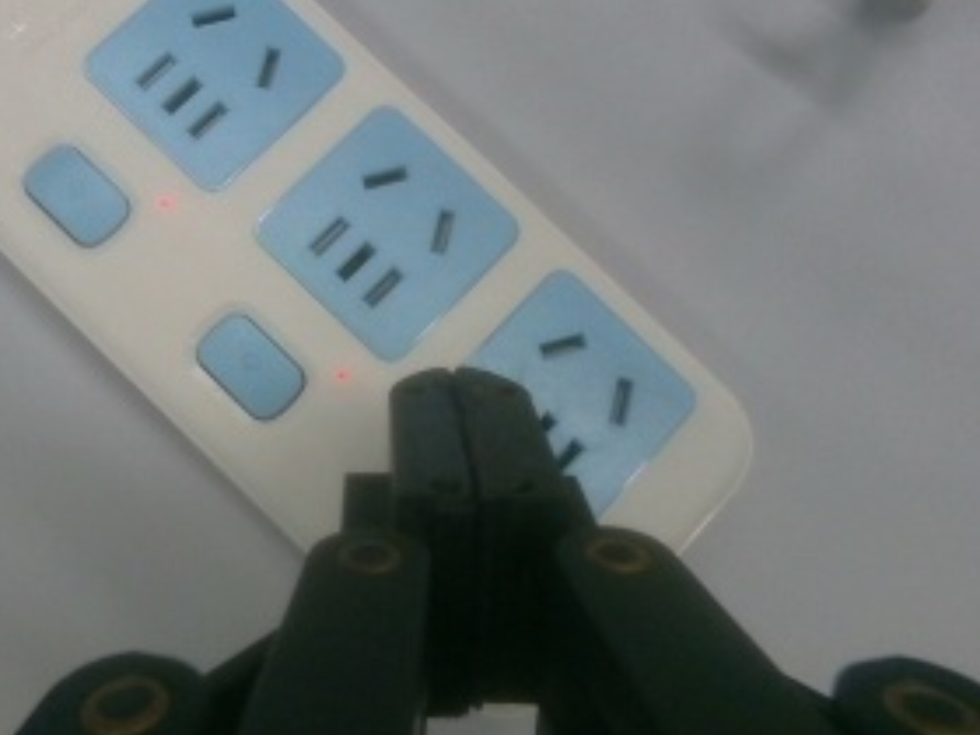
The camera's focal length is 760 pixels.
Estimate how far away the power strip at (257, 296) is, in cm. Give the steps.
Actual size: about 6.9 cm
Opposite edges: (159, 401), (434, 112)
Apparent size = sqrt((434 - 159)^2 + (401 - 112)^2) = 399 px
Depth = focal length * actual size / apparent size = 760 * 6.9 / 399 = 13.1 cm
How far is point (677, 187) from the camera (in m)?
0.17
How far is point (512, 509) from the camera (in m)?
0.08
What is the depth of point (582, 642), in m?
0.07
